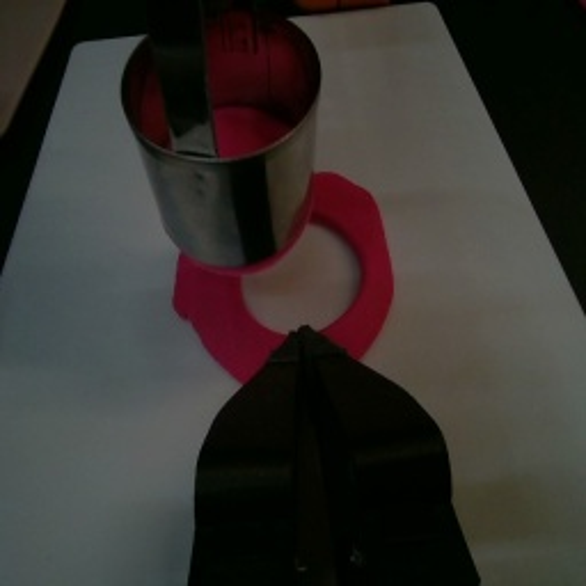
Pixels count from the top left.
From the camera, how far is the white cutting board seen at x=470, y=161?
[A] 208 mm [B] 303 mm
[A] 208 mm
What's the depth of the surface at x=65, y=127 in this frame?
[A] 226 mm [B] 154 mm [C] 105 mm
[A] 226 mm
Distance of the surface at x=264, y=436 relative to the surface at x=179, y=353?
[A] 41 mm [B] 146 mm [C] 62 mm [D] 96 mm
[D] 96 mm
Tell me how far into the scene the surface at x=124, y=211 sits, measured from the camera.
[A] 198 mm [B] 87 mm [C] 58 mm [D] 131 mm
[A] 198 mm
